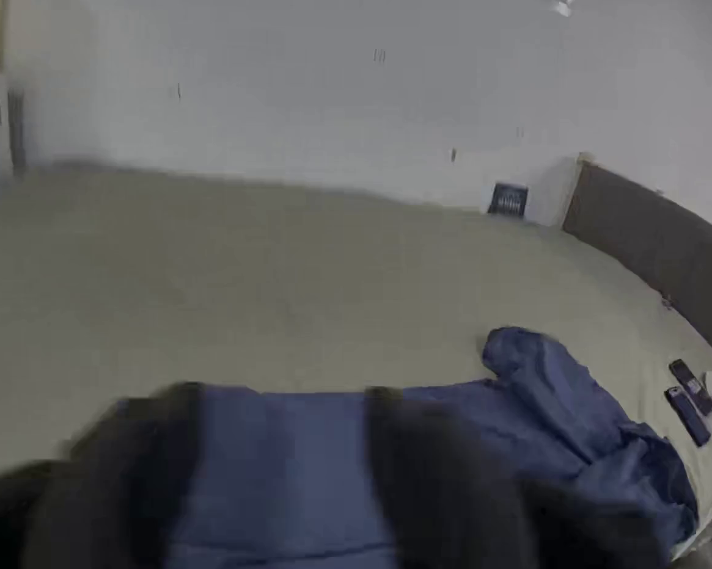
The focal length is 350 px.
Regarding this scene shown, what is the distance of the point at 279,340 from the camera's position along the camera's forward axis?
1.392ft

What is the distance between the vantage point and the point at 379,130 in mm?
1063

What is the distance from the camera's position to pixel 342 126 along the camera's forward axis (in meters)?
1.030

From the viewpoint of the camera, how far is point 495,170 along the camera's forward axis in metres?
1.235

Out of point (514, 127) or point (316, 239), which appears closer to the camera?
point (316, 239)

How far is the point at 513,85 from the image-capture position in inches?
42.01

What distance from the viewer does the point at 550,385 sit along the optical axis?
0.407m

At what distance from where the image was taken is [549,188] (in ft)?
4.365

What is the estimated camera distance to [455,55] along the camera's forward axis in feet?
3.194

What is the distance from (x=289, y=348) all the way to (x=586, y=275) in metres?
0.913

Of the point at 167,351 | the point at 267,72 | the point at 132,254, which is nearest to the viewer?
the point at 167,351

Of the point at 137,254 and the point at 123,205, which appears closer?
the point at 137,254

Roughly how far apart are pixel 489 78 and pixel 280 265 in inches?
40.40

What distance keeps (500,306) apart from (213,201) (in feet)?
2.216

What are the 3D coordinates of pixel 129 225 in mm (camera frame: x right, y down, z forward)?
(-427, -106, 555)

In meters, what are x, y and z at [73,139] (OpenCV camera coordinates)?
(-0.937, -0.479, 0.821)

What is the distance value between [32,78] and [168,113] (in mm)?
564

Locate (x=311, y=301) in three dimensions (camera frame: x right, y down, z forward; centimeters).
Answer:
(-6.4, 2.5, 51.1)

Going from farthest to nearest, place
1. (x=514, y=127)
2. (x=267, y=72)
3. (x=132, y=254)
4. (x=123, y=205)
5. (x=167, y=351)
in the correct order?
(x=514, y=127)
(x=267, y=72)
(x=123, y=205)
(x=132, y=254)
(x=167, y=351)

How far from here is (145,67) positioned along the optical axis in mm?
778

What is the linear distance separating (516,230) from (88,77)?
5.019 feet

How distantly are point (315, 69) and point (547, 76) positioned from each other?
2.969 ft

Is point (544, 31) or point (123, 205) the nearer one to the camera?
point (123, 205)
